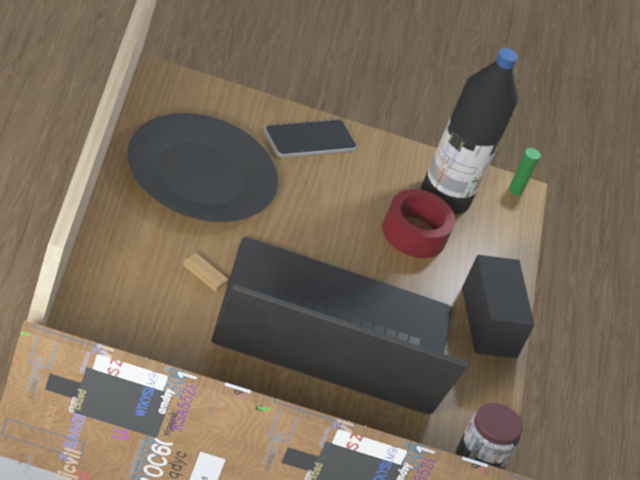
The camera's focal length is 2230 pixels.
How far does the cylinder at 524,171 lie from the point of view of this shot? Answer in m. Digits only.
3.68
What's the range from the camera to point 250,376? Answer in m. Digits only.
3.26
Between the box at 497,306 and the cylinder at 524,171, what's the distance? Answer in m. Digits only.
0.36
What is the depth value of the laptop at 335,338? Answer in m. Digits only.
3.14
